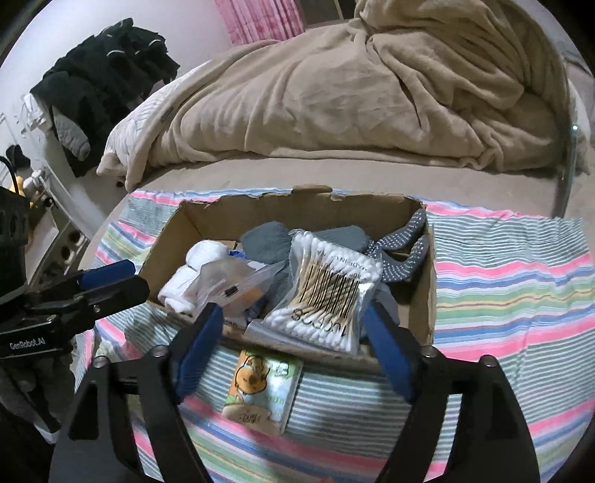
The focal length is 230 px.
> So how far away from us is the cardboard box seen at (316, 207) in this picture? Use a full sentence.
Measured from the camera, the cardboard box seen at (316, 207) is 19.5 centimetres away.
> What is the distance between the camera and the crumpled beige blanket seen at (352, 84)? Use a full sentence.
From the viewpoint of this photo, the crumpled beige blanket seen at (352, 84) is 29.5 centimetres away.
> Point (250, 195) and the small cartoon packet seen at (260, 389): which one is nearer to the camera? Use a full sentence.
Of point (250, 195) and the small cartoon packet seen at (260, 389), the camera is closer to the small cartoon packet seen at (260, 389).
